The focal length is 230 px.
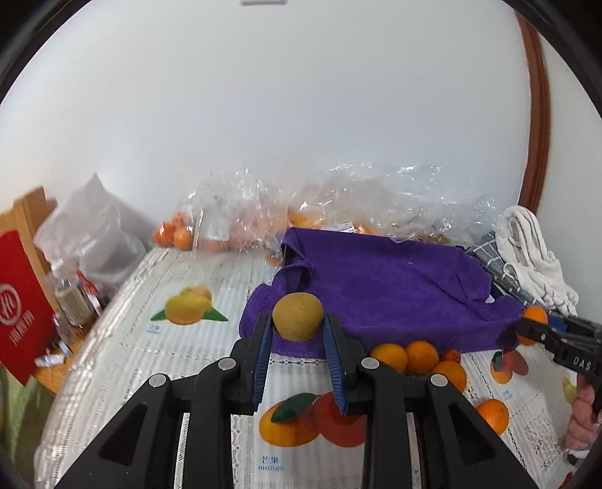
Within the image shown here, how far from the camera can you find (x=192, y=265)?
0.308m

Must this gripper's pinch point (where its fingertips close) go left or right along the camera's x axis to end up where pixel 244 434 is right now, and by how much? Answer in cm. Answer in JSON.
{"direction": "left", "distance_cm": 3.8}

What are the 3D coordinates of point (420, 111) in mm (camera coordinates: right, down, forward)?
(254, -310, 353)

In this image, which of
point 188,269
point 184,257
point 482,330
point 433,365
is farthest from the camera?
point 184,257

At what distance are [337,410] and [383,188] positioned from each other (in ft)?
1.270

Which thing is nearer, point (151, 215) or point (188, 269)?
point (188, 269)

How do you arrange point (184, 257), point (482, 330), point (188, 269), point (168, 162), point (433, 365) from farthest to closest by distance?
1. point (168, 162)
2. point (184, 257)
3. point (188, 269)
4. point (482, 330)
5. point (433, 365)

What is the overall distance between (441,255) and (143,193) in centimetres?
61.4

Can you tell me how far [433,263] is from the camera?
0.354 metres

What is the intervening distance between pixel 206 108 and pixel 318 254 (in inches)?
13.50

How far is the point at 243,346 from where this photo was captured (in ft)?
0.304

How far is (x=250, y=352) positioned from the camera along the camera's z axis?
8.4 centimetres

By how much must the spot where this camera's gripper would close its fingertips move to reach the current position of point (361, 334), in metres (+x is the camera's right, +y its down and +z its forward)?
(0.055, 0.027, 0.054)

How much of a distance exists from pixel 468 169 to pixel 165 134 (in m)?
0.681

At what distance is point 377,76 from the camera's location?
320 millimetres

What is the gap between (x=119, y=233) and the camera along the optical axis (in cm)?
35.1

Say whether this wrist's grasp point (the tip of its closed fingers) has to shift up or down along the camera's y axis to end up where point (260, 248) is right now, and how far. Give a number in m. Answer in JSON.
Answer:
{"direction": "up", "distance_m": 0.053}

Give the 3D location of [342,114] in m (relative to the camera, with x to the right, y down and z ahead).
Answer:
(0.084, -0.273, 0.364)

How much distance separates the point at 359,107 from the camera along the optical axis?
35.5 centimetres

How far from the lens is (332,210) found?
1.286ft

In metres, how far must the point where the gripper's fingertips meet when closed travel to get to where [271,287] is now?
0.080

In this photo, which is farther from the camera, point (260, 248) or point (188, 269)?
point (260, 248)

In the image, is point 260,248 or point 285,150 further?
point 285,150

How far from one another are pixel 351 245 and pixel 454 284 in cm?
18.5

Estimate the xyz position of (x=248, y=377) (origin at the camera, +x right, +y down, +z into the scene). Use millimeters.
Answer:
(-17, 40, 72)

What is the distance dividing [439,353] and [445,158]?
43.5 cm

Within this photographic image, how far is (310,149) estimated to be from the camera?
0.398 metres
